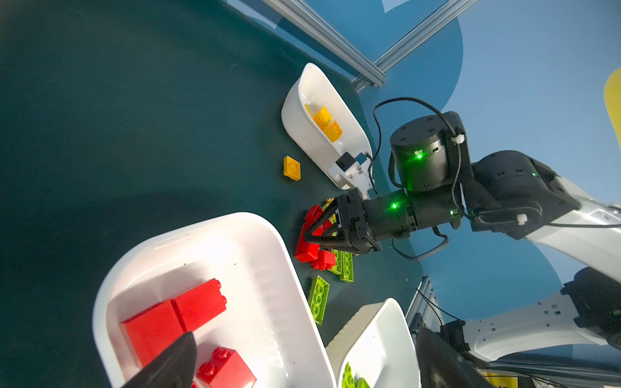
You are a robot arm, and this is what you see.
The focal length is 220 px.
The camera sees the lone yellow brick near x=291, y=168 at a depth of 37.1 cm.
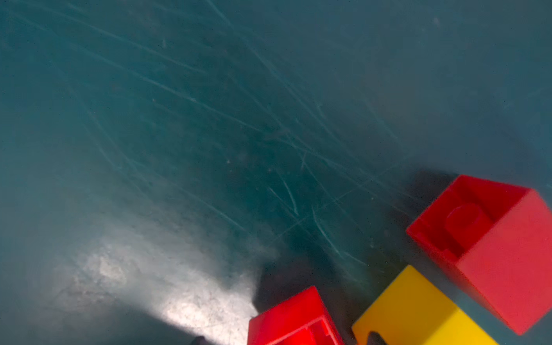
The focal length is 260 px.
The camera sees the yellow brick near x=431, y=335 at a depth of 8.2 cm.
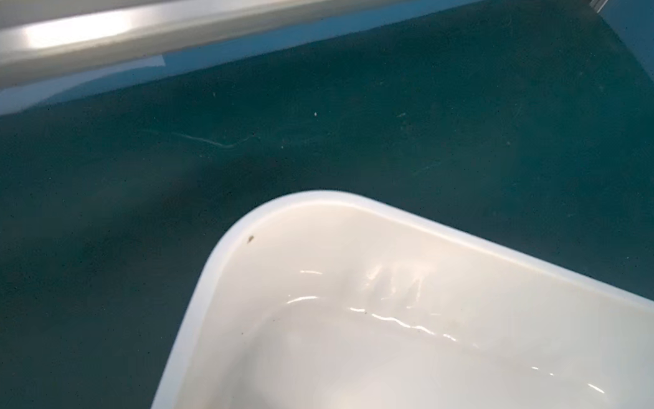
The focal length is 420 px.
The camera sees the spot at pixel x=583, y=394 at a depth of 19.6 cm.
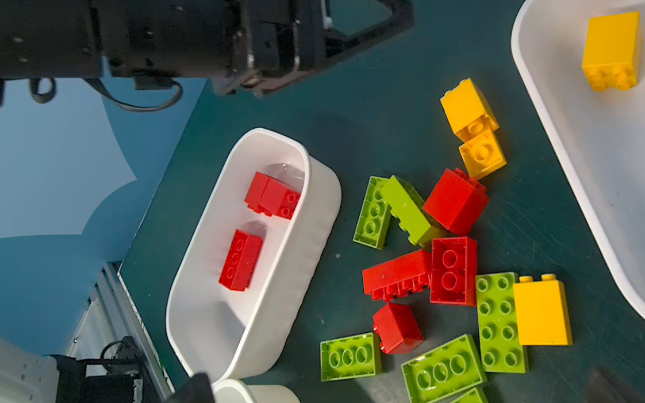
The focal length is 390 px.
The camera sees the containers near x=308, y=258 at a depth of 41.5 cm.
